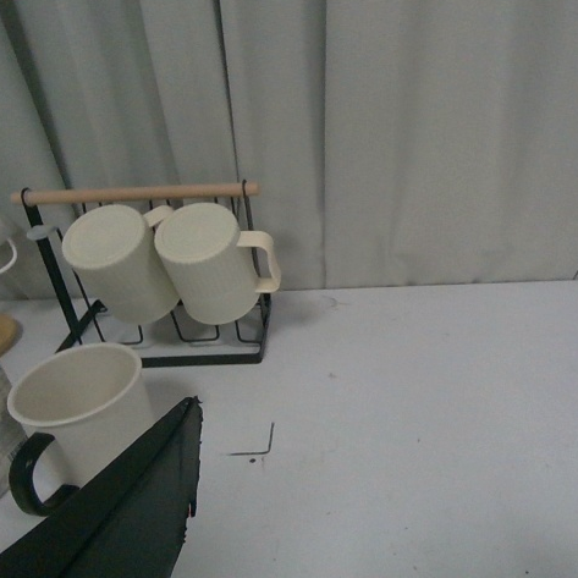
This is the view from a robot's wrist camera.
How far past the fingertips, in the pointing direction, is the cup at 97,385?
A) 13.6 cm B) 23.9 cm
B
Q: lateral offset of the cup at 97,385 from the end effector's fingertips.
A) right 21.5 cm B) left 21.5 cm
B
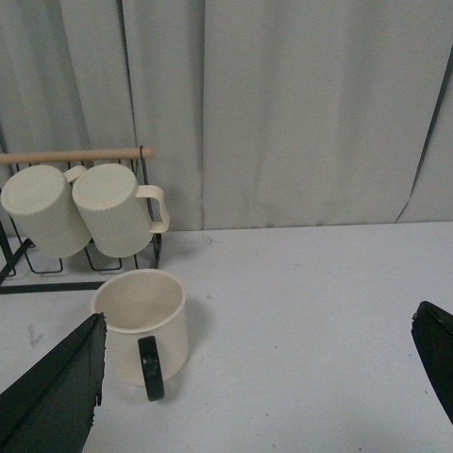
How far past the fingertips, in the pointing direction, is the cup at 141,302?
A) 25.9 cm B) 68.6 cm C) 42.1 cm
A
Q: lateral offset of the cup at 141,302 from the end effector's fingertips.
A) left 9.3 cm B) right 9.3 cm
A
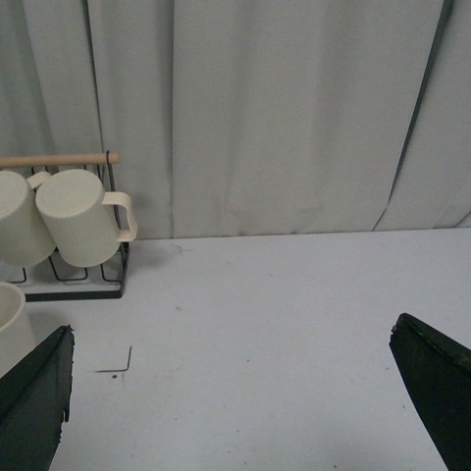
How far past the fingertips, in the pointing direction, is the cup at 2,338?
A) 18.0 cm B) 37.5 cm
A
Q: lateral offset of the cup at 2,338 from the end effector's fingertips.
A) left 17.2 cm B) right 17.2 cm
A
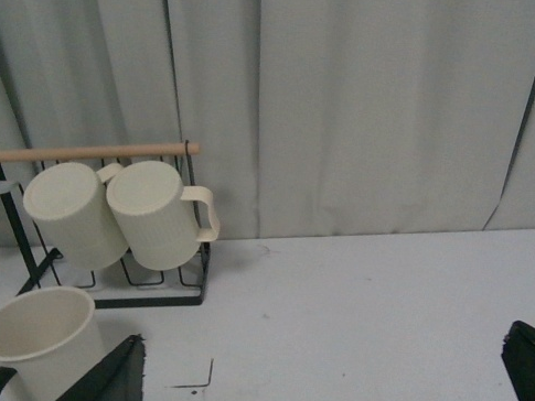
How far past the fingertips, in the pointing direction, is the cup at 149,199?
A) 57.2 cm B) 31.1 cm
B
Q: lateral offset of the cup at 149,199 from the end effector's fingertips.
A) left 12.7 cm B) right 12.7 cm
A
